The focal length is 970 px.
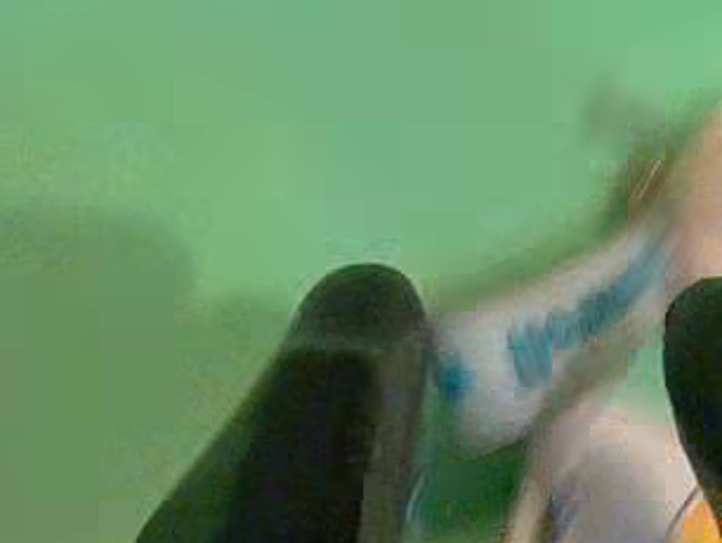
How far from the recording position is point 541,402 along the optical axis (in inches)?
5.38

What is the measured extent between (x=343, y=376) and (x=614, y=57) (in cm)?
12.6

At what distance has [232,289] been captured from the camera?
5.72 inches

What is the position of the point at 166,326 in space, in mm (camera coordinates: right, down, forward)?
(-27, 8, 142)

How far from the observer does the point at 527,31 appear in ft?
0.589

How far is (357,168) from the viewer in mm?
158

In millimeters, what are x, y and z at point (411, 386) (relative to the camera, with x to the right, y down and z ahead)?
(5, 11, 92)

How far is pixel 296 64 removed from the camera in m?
0.166

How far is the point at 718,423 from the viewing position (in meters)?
0.085

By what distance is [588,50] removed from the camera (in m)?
0.180

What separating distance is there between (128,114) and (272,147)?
0.023 meters

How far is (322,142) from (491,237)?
3.2cm

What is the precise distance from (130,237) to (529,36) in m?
0.083

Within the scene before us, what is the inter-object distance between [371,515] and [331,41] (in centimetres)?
11.8

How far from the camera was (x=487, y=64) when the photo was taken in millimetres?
174

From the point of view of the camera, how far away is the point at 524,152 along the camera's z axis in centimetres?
16.5

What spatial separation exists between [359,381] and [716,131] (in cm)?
10.8

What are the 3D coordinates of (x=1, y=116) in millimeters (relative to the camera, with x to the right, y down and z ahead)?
(-54, -24, 153)

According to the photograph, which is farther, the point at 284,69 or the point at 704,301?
the point at 284,69
